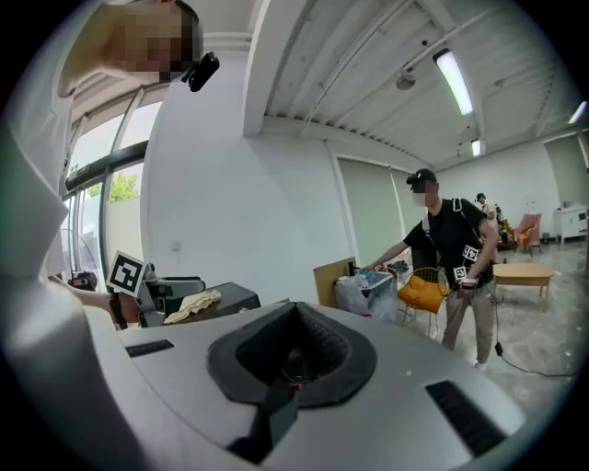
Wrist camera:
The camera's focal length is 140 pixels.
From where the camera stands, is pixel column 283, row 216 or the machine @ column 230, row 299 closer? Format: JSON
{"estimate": "machine @ column 230, row 299"}
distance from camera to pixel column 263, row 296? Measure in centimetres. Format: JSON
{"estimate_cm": 133.8}
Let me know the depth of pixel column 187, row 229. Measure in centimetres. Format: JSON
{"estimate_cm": 113.5}
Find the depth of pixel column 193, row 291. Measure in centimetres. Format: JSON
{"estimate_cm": 22.4}
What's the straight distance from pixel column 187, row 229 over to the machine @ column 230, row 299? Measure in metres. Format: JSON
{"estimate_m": 0.963}
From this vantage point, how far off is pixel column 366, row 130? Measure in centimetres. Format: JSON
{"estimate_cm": 188.5}
